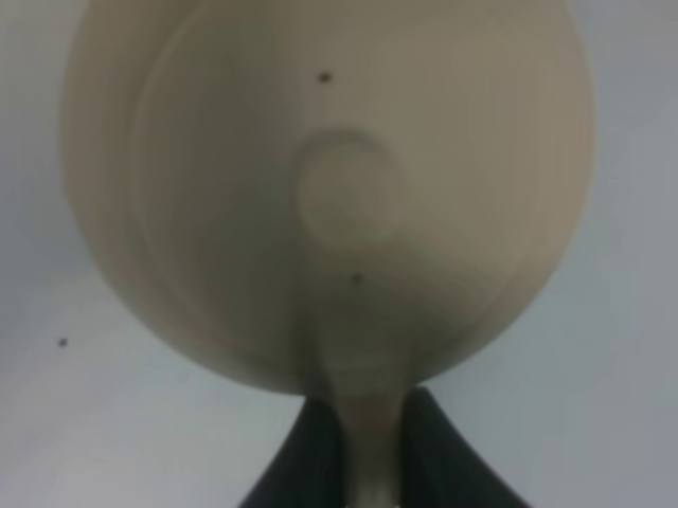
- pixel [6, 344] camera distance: 177mm
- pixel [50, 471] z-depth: 215mm
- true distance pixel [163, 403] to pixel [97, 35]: 135mm
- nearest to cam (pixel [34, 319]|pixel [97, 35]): Pixel [97, 35]
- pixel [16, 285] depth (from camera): 170mm
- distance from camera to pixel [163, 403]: 234mm
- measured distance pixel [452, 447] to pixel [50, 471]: 170mm
